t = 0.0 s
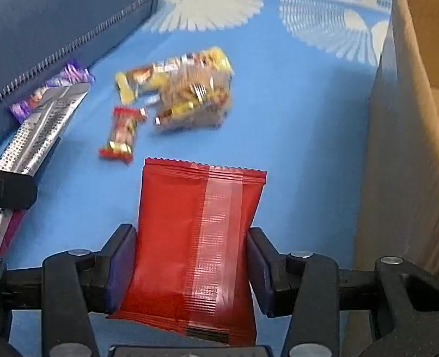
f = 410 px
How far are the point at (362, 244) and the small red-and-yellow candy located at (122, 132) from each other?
~210 mm
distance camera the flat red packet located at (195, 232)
~149 mm
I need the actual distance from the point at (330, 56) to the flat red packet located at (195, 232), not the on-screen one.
~415 mm
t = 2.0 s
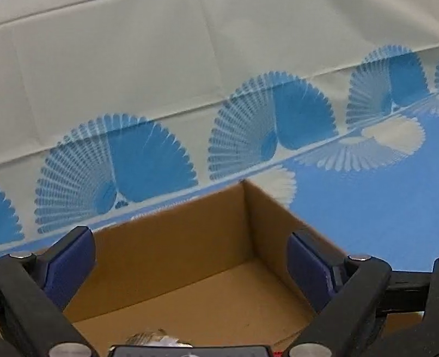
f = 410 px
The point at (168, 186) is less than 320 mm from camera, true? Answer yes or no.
No
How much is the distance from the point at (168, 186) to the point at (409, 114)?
~516 mm
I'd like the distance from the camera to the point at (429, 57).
~844 mm
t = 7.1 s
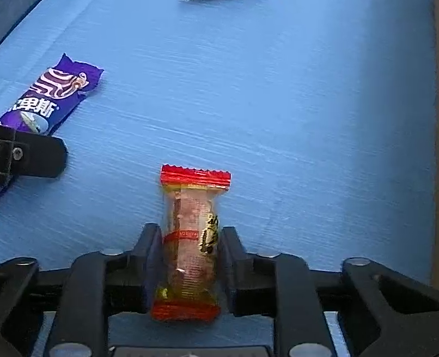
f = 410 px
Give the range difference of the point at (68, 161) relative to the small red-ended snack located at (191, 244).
~62 mm
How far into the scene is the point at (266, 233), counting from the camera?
~183 mm
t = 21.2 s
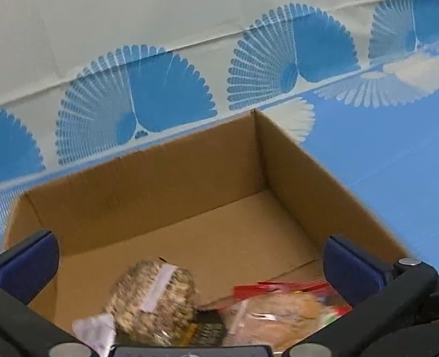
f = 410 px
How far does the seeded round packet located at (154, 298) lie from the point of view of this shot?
~343 mm
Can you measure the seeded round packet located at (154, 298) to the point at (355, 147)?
~351 mm
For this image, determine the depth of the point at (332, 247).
~123 mm
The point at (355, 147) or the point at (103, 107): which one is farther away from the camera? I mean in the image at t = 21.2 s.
The point at (103, 107)
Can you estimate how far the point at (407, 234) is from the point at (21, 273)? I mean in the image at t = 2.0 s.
~481 mm
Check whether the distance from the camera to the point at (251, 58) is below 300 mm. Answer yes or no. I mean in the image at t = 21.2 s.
No
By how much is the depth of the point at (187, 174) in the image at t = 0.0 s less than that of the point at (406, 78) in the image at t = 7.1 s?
70 mm
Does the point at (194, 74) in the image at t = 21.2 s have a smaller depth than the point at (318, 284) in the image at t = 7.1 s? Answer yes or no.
No
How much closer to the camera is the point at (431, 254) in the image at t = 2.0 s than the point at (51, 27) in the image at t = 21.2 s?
158 mm
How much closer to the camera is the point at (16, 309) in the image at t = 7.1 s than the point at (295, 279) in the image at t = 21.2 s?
288 mm
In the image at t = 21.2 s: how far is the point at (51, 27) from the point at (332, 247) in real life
~612 mm
